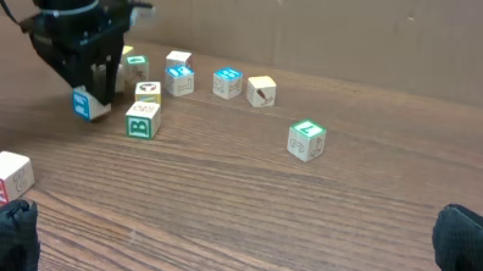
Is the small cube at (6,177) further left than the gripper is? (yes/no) yes
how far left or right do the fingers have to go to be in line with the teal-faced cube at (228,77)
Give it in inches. left: 1
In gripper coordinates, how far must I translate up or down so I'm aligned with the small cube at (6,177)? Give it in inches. down: 6
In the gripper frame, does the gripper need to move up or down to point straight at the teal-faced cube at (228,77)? down
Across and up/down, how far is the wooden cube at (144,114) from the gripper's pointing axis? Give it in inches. left: 4; down: 6
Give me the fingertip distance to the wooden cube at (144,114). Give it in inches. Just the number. 14
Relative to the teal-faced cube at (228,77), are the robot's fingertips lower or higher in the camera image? lower
